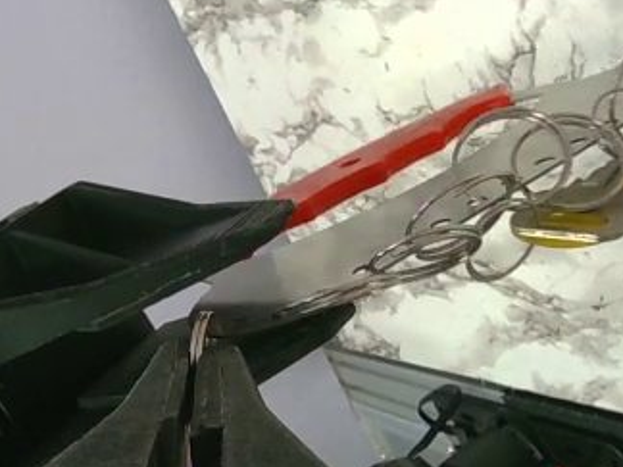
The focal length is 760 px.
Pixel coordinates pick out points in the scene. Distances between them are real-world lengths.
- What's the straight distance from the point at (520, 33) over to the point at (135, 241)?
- 26.3 cm
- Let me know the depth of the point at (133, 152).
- 73.0 cm
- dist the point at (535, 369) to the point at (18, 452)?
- 40.2 cm
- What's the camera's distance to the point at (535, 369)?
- 51.5 cm
